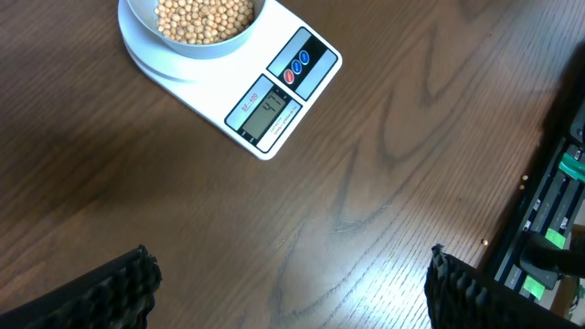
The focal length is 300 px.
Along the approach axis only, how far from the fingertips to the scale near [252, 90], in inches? 9.5
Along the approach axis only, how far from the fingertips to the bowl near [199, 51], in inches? 8.0
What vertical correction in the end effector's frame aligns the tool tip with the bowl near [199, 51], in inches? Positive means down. -1.9
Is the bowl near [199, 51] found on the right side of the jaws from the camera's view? No
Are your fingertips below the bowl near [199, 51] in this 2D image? Yes
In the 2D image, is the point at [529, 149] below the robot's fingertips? No
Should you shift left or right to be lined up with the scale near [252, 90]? left
